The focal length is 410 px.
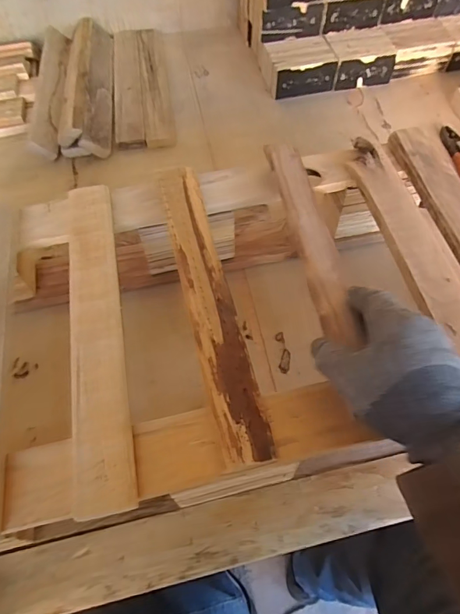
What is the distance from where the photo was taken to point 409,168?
50.8 centimetres

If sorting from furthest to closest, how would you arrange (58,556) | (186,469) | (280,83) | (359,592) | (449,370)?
(280,83) > (359,592) > (58,556) > (186,469) > (449,370)

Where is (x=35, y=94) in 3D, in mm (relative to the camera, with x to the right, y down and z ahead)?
(-359, -392, 763)

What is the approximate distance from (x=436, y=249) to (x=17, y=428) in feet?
1.646

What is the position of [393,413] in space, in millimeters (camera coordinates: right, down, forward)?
(113, 73, 284)

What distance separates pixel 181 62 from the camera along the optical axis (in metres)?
0.850

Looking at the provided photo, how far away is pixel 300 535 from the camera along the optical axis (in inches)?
16.10

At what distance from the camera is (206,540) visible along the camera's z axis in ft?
1.328

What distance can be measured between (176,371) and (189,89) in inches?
23.14

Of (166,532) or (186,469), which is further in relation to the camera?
(166,532)

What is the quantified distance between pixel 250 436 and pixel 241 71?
774mm

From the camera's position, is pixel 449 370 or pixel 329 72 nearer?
pixel 449 370

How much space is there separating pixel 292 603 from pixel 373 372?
835 millimetres

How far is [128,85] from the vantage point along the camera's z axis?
0.789 meters

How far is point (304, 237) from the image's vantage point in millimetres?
432

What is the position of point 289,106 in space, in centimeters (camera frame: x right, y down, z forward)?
(11.3, -37.9, 78.3)

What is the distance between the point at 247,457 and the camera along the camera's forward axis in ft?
1.100

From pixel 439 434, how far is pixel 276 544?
222mm

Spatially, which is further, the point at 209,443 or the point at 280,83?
the point at 280,83

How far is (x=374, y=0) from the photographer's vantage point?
2.496 ft

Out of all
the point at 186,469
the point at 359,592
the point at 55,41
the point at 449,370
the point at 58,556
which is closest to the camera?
the point at 449,370

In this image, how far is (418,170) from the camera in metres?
0.499
